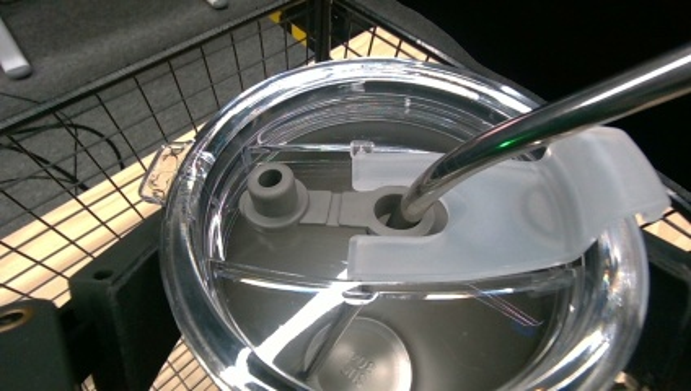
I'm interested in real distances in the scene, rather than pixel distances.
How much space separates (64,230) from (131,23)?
1477 mm

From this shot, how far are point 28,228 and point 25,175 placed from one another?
3.231 feet

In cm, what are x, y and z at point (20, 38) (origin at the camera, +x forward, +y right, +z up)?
(128.0, -118.2, 57.3)

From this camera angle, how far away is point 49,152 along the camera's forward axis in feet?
3.390

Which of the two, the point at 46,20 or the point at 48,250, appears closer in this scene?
the point at 48,250

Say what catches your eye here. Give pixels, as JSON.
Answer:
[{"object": "metal straw", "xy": [538, 114]}]

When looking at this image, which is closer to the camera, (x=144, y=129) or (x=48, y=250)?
(x=48, y=250)

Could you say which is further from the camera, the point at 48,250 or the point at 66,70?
the point at 66,70

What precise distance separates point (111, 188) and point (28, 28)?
5.130ft

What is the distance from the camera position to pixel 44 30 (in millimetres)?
1317

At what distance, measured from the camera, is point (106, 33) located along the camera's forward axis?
4.396 ft

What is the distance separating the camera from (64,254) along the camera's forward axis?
0.245 m

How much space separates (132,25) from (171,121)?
0.547m

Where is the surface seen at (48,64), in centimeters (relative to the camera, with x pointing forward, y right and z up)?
(122.6, -104.0, 46.0)

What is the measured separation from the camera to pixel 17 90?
1149 mm

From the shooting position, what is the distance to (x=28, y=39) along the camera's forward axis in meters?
1.281

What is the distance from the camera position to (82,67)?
1.232m

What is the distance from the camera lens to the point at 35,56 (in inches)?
48.82
